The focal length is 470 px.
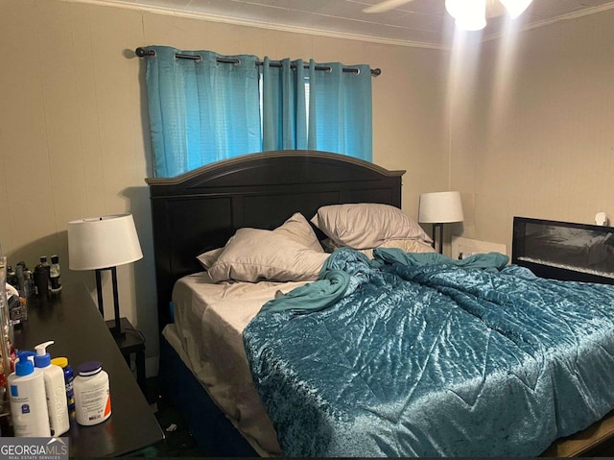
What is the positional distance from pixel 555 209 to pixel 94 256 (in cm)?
306

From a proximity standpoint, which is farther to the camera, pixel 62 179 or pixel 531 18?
pixel 531 18

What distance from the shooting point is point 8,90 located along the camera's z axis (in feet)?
8.14

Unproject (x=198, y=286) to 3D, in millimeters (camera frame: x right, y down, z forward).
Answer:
(-597, 310, 2568)

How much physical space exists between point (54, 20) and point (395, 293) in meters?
2.33

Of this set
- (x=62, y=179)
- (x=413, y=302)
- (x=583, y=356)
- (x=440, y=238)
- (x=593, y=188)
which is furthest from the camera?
(x=440, y=238)

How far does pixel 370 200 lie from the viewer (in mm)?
3516

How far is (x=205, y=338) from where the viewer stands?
2186mm

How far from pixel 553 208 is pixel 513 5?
6.48 feet

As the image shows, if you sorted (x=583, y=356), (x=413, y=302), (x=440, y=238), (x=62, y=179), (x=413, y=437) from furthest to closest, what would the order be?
(x=440, y=238), (x=62, y=179), (x=413, y=302), (x=583, y=356), (x=413, y=437)

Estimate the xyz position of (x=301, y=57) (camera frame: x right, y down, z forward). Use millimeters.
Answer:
(-37, -1222, 3316)

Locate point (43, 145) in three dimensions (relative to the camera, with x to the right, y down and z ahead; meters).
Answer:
(-1.46, -0.47, 2.59)

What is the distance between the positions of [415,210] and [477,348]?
2.46m

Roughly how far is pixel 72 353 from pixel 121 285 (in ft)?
5.12

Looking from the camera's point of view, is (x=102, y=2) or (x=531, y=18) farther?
(x=531, y=18)

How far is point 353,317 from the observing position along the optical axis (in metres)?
1.96

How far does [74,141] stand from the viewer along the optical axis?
2.67 metres

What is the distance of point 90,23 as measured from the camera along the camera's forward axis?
8.67ft

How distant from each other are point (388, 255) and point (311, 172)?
824 millimetres

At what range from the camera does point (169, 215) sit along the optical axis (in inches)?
110

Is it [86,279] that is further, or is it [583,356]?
[86,279]

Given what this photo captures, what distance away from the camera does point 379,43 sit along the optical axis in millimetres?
3637

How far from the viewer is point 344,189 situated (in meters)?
3.38
